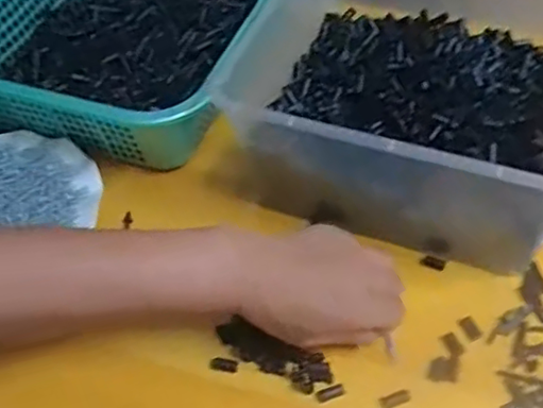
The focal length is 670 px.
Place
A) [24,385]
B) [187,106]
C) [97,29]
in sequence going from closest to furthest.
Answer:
[24,385] < [187,106] < [97,29]

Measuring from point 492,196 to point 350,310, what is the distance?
0.581ft

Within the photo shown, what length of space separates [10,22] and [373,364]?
1.649 feet

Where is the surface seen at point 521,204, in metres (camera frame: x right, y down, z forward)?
(0.205, 0.000, 0.552)

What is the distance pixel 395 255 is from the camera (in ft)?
1.866

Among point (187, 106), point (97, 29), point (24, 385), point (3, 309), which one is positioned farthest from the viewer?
point (97, 29)

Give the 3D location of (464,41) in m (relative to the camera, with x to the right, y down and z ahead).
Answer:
(0.195, -0.163, 0.673)

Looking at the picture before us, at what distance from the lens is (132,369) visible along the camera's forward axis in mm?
515

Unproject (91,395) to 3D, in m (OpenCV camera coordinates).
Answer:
(-0.132, 0.141, 0.500)

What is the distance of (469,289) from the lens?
562 mm

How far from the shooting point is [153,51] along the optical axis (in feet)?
2.310

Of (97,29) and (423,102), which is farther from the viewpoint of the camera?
(97,29)

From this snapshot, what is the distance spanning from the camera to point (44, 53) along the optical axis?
0.683 metres

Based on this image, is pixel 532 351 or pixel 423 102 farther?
pixel 423 102

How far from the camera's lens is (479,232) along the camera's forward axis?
0.577 meters

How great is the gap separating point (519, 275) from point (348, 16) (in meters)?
0.322

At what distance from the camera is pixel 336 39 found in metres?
0.677

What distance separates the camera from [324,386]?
0.511m

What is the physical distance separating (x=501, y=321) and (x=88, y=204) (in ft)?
1.223

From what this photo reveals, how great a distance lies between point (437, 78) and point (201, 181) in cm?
25.0

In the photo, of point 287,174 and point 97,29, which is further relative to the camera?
point 97,29

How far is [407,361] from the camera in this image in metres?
0.520

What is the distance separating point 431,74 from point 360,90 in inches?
2.77
